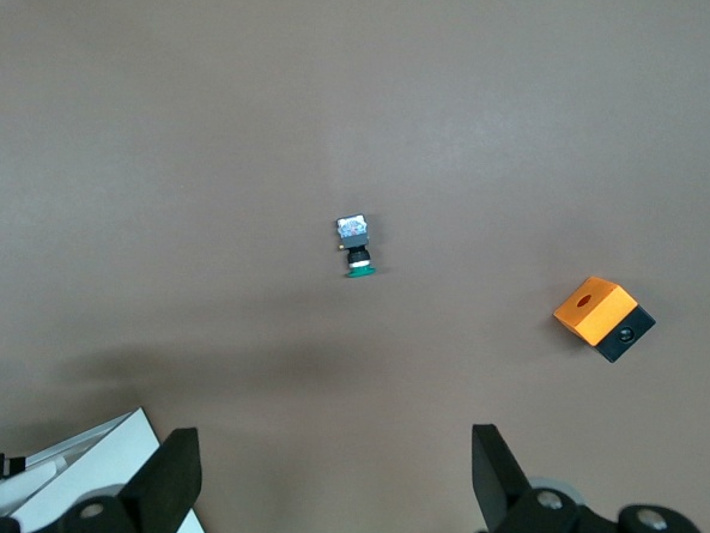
Operator: From this vantage point, how far off is point (334, 389)? Use inches. Roughly is fine. Tell me briefly.
Robot: Somewhere near 25 inches.
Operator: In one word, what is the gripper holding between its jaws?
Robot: Nothing
Operator: Is point (267, 169) more than 30 inches from where the picture was taken? Answer yes or no.
Robot: No.
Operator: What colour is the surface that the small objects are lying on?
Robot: The surface is a greyish beige.
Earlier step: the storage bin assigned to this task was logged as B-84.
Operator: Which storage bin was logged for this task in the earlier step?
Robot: The storage bin was logged as B-84.
Operator: How far does point (279, 283) lie from the point of view of this shot? Use inches. Roughly is fine. Tell me briefly.
Robot: The depth is 25 inches.
Operator: From the camera, how far is the green-capped button at (358, 248)? Use inches. Roughly is fine. Tell me briefly.
Robot: Depth: 23 inches.
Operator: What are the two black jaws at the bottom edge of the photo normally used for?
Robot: They are normally used for gripping and picking up objects.
